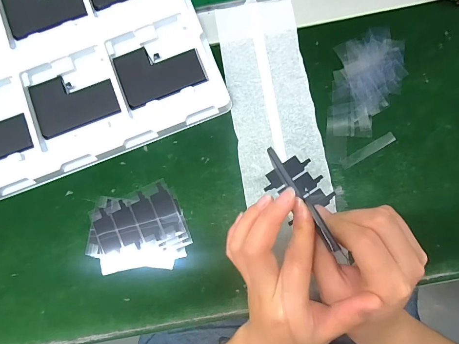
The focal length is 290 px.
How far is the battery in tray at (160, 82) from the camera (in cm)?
32.7
